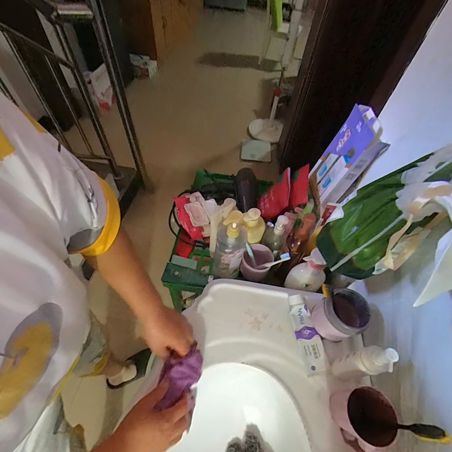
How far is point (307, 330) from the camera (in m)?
0.520
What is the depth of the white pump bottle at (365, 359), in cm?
43.4
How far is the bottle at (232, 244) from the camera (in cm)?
63.2
